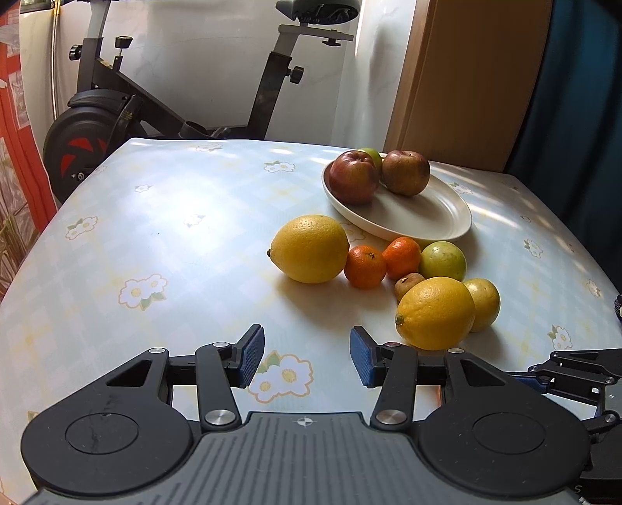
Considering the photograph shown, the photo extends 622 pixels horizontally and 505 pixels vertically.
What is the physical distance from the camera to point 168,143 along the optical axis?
45.2cm

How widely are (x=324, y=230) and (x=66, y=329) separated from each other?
0.768 feet

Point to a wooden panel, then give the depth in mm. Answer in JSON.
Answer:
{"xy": [467, 78], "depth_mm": 421}

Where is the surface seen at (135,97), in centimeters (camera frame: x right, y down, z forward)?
(-49.4, -48.0, 63.4)

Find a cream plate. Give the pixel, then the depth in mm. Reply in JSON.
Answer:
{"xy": [428, 218], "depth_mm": 342}

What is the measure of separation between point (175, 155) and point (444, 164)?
50.1 cm

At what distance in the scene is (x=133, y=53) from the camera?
726mm

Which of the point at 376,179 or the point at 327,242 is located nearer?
the point at 327,242

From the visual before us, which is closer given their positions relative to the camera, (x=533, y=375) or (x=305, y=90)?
(x=533, y=375)

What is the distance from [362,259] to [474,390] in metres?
0.18

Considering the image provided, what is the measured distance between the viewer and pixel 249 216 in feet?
1.02

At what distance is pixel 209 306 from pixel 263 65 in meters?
1.00

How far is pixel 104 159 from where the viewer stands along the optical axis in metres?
0.70

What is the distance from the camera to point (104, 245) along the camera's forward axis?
0.25 m

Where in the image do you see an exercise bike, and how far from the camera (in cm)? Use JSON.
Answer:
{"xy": [117, 117], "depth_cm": 64.5}

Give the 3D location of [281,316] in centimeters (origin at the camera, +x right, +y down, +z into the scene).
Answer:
(-1.9, 4.2, 22.2)

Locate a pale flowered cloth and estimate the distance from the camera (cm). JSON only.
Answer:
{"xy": [156, 233], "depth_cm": 27.2}

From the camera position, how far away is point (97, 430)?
46 millimetres

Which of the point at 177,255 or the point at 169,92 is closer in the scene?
the point at 177,255

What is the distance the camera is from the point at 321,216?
0.23 metres

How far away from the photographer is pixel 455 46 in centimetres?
37.4

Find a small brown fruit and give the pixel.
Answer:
(408,284)
